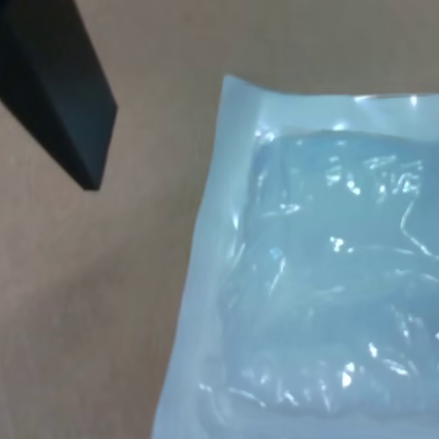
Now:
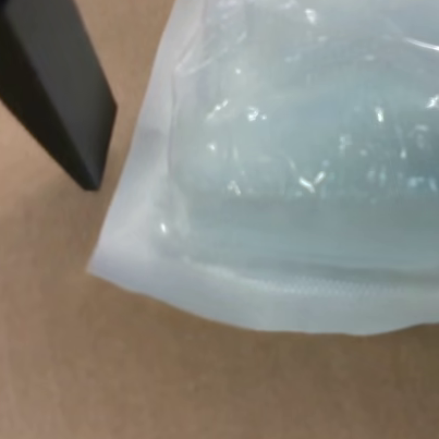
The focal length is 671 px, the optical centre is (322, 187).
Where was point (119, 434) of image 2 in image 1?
out of view
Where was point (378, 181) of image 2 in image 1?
[411, 394]
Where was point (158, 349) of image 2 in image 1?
out of view
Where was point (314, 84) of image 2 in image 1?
[347, 299]
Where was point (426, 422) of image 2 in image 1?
out of view
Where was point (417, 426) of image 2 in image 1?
out of view
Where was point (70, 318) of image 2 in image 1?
out of view
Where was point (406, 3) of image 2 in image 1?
[427, 218]
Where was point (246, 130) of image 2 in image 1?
[287, 345]
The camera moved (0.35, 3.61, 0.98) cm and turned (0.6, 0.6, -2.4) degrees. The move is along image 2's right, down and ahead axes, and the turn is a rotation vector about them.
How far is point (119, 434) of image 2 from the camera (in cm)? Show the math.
Same point in image 1: out of view, so can't triangulate
Depth by eye: about 10.6 cm
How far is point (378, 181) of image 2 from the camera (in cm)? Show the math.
Same point in image 1: (411, 394)
Lens distortion: small
Without the rotation = (411, 394) rotated by (-0.6, -0.6, 2.4) degrees = (395, 405)
Parallax in y = 405 - 181 = 224 px
Pixels from centre = 405 - 187 = 218 px
Depth = (focal length * move down - pixels from centre * move ahead) / parallax = (671 * 3.61 - 218 * 0.98) / 224 = (2422.31 - 213.64) / 224 = 2208.67 / 224 = 9.9 cm
